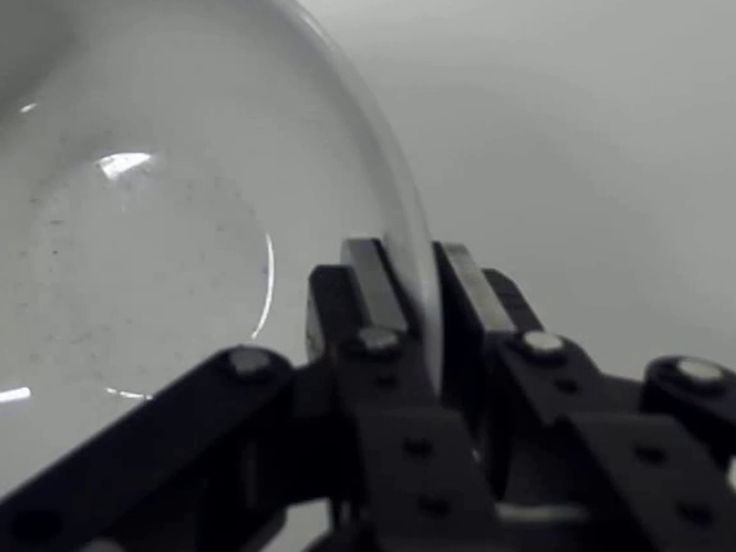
So how far away from us is the white bowl at (7, 237) in this picture?

The depth is 207 mm.

Hey, which is nearer the camera, the spot at pixel (315, 390) or the spot at pixel (625, 272)?

That's the spot at pixel (315, 390).

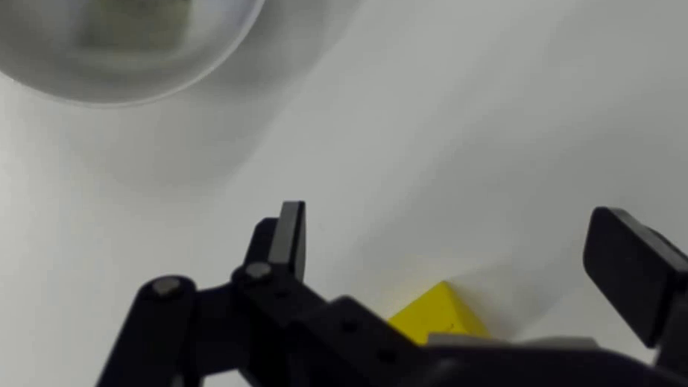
So how far away from us is the spot at pixel (139, 112) in this picture?

The depth is 306 mm.

